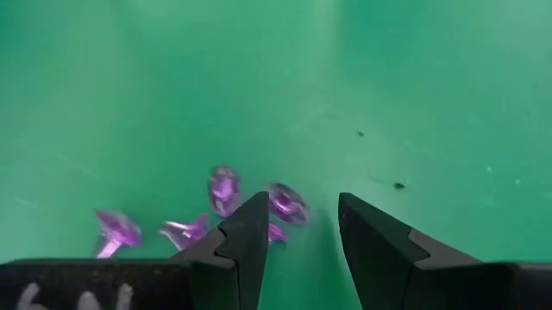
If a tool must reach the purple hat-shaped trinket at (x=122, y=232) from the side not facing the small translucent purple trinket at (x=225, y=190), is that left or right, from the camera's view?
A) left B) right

A

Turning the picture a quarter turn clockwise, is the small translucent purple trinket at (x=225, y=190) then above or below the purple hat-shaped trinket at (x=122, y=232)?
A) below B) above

A

